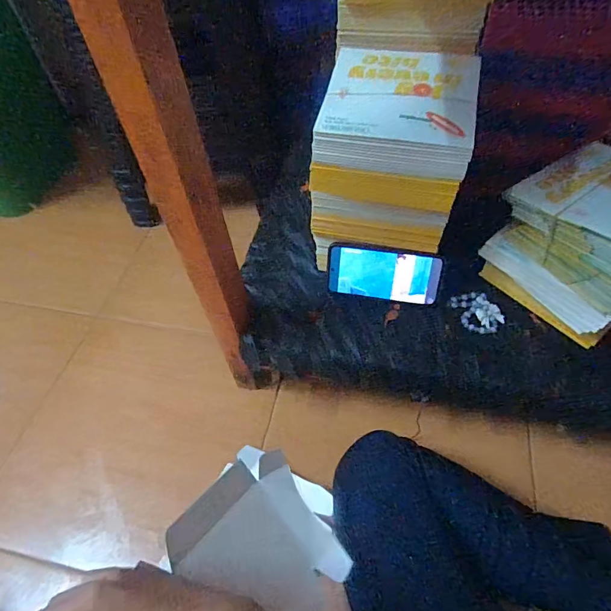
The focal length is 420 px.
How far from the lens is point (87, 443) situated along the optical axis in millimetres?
671

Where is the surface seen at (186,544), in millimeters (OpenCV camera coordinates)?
(-104, 208, 365)

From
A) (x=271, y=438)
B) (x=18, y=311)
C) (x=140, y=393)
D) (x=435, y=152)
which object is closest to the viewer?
(x=435, y=152)

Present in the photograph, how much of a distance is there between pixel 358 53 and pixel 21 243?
0.915 meters

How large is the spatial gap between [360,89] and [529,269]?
0.314 metres

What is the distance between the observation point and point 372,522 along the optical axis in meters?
0.520

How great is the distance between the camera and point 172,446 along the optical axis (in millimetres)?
667

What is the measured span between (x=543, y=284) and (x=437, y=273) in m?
0.132

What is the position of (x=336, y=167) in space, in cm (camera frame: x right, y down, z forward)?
(3.7, -16.6, 50.8)

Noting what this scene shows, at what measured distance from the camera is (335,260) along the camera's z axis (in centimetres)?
59.9

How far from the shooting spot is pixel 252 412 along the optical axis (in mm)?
688

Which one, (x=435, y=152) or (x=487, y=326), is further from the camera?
(x=487, y=326)

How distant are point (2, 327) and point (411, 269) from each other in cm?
80.9

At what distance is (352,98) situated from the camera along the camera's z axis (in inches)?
19.45

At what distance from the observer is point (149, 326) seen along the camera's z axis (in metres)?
0.814

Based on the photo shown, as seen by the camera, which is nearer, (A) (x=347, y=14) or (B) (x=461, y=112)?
(B) (x=461, y=112)

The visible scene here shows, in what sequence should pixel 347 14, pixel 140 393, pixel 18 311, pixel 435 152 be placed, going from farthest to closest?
pixel 18 311, pixel 140 393, pixel 347 14, pixel 435 152

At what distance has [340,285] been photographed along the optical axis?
0.613 m

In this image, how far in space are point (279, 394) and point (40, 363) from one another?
1.463ft

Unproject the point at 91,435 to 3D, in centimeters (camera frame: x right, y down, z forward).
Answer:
(-34.6, 21.0, 68.0)

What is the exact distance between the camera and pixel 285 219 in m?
0.715

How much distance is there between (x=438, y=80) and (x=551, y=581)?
61.7 cm

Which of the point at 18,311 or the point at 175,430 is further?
the point at 18,311
